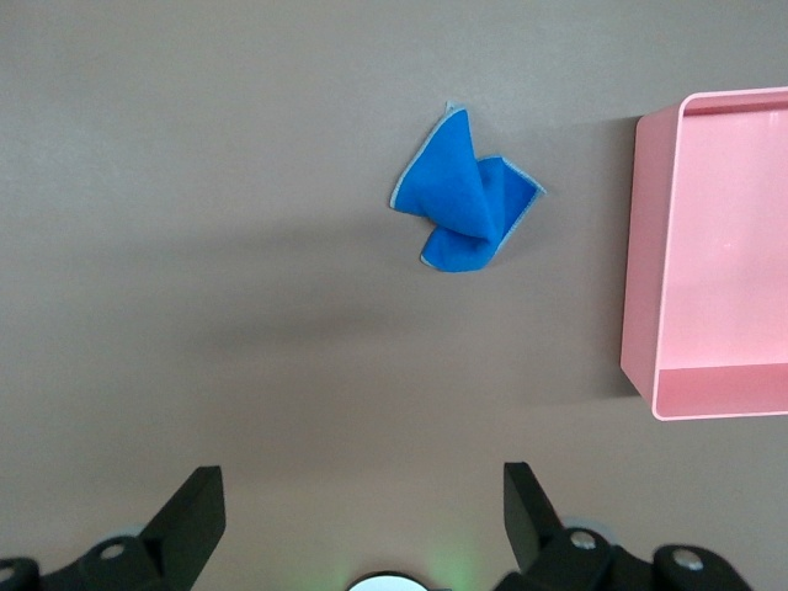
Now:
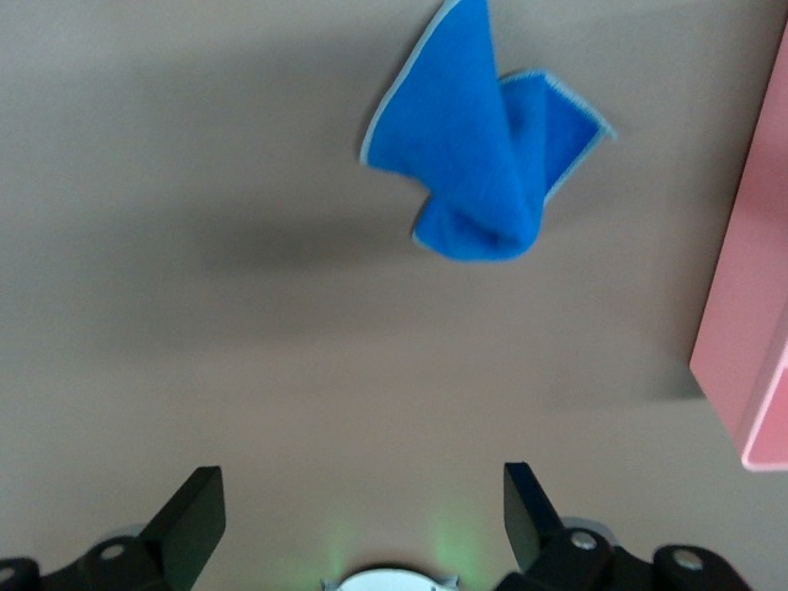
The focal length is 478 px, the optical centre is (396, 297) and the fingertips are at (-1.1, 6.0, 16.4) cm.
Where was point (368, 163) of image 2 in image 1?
[396, 207]
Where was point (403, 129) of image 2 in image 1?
[419, 181]
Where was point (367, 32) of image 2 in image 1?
[399, 130]
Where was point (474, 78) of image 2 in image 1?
[461, 152]
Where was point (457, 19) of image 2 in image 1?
[451, 123]
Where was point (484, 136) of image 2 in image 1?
[467, 181]
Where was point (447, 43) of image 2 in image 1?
[446, 135]
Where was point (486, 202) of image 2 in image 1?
[469, 216]
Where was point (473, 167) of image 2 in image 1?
[461, 197]
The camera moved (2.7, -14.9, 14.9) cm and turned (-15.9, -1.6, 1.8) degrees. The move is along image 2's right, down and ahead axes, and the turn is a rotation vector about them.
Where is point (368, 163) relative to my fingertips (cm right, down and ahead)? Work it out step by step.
Match in image 1: (396, 207)
Lens distortion: small
With the camera's turn undone = (396, 207) rotated by (15.9, 1.6, -1.8) degrees = (405, 58)
Disparity in y = 58 - 163 = -105 px
Pixels from centre = 58 - 297 = -239 px
Depth = (focal length · move down - pixels from centre · move ahead) / disparity = (478 · (-14.9) - (-239) · 14.9) / (-105) = (-7122.2 - (-3561.1)) / (-105) = -3561.1 / (-105) = 33.9 cm
Right of the camera = (x - centre x) · depth / focal length = (368 - 396) · 33.9 / 478 = -2.0 cm
Down from the camera = (y - centre y) · depth / focal length = (163 - 297) · 33.9 / 478 = -9.5 cm
From the fingertips = (right, down, depth) - fingertips = (-2.0, -9.5, 33.9) - (-1.1, 6.0, 16.4) = (-0.9, -15.5, 17.5) cm
Is that point where the fingertips would close? no
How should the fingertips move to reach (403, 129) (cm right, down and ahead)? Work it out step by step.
Match in image 1: (419, 181)
Lens distortion: small
With the camera's turn undone = (419, 181) rotated by (15.9, 1.6, -1.8) degrees = (430, 25)
Disparity in y = 25 - 129 = -104 px
Pixels from centre = 25 - 297 = -272 px
Depth = (focal length · move down - pixels from centre · move ahead) / disparity = (478 · (-14.9) - (-272) · 14.9) / (-104) = (-7122.2 - (-4052.8)) / (-104) = -3069.4 / (-104) = 29.5 cm
Right of the camera = (x - centre x) · depth / focal length = (403 - 396) · 29.5 / 478 = 0.4 cm
Down from the camera = (y - centre y) · depth / focal length = (129 - 297) · 29.5 / 478 = -10.4 cm
From the fingertips = (right, down, depth) - fingertips = (0.4, -10.4, 29.5) - (-1.1, 6.0, 16.4) = (1.5, -16.4, 13.1) cm
Is that point where the fingertips would close? no
